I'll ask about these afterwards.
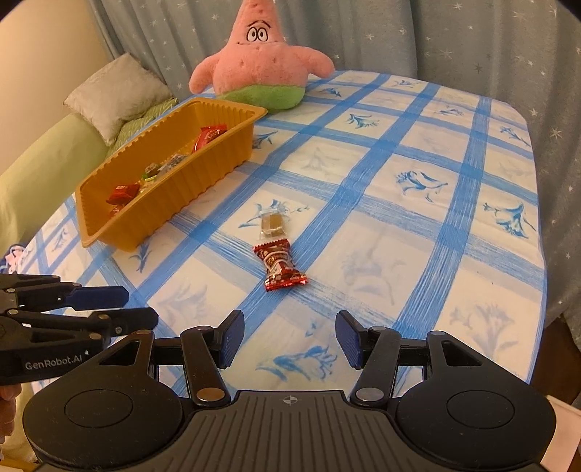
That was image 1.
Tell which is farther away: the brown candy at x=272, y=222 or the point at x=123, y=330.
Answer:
the brown candy at x=272, y=222
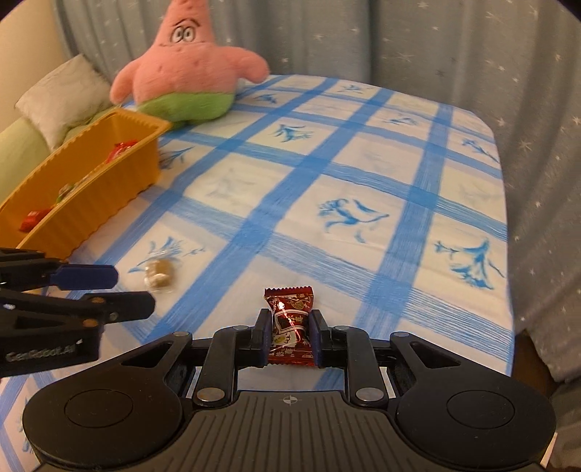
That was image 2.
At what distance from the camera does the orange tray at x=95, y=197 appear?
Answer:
0.218 m
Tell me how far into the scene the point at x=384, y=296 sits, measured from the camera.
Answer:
0.177 m
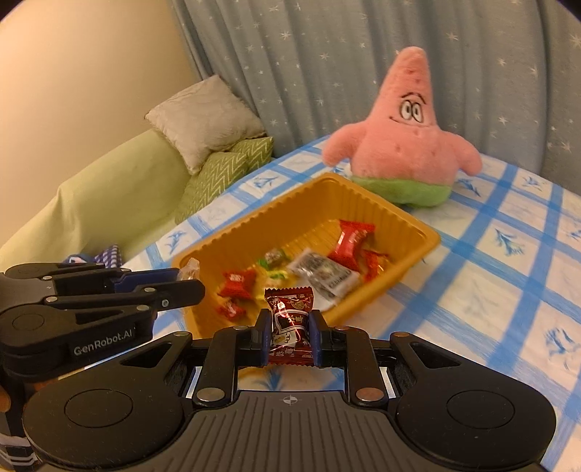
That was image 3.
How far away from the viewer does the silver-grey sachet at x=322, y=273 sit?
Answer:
0.319 m
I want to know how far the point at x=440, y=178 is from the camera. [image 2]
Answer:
0.250 m
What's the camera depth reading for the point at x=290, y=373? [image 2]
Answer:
0.153 m
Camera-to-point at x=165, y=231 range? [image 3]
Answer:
1.217 m
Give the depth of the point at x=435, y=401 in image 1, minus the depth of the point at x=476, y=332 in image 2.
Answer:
-0.100 m
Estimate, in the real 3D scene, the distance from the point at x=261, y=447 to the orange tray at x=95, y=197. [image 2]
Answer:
0.276 m
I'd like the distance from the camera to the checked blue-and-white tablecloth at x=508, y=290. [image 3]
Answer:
0.245 m
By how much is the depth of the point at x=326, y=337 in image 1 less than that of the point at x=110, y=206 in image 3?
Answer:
0.855 m
